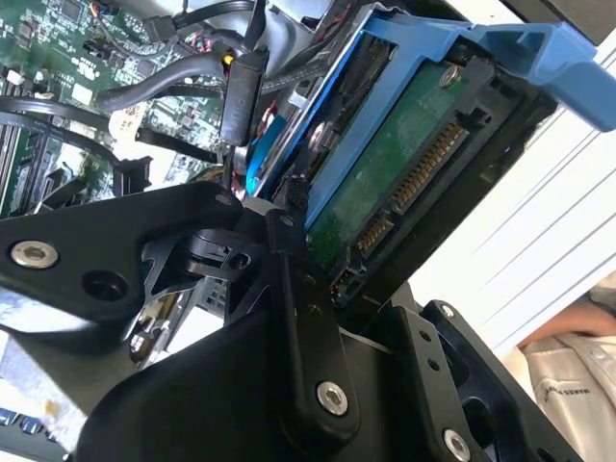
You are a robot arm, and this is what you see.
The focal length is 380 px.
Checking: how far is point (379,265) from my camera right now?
~4.0 in
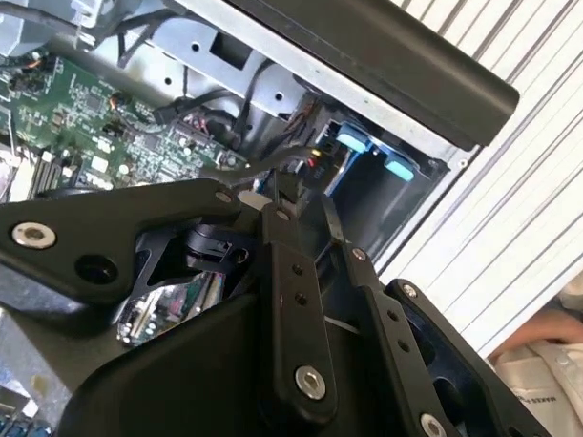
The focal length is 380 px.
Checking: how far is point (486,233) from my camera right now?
~16.0 in
